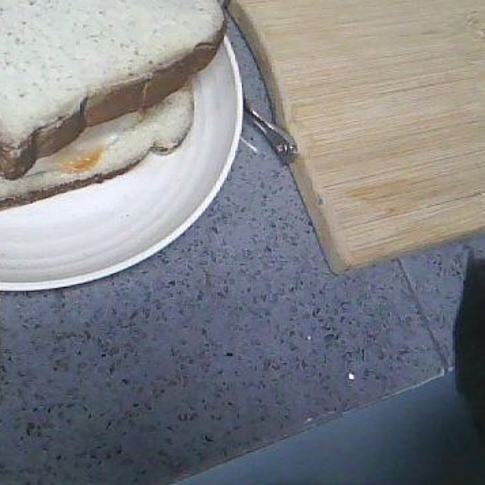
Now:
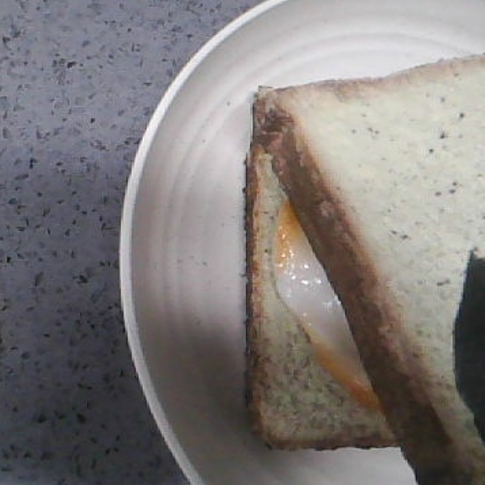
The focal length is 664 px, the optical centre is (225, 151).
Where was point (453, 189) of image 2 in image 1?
[0, 12]
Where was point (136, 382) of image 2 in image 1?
out of view
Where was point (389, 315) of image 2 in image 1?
out of view
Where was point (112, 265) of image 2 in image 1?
out of view
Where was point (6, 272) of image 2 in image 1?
out of view
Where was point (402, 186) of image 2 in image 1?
out of view
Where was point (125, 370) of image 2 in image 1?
out of view
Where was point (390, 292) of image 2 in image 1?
out of view
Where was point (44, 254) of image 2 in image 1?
out of view
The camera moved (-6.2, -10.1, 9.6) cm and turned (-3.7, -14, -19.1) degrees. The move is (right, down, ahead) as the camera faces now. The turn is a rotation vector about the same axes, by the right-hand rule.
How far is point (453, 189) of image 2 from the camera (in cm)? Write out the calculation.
Match in image 1: (0, 12)
Lens distortion: small
With the camera's turn undone = (0, 12) rotated by (3.7, 14, 19.1) degrees = (227, -65)
Disparity in y = -65 - 189 = -254 px
Pixels from centre = -65 - 151 = -216 px
Depth = (focal length * move down - pixels from centre * move ahead) / disparity = (664 * (-10.1) - (-216) * 9.6) / (-254) = (-6706.4 - (-2073.6)) / (-254) = -4632.8 / (-254) = 18.2 cm
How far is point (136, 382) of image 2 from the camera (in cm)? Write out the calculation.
Match in image 1: out of view, so can't triangulate
Depth by eye ~ 20.1 cm
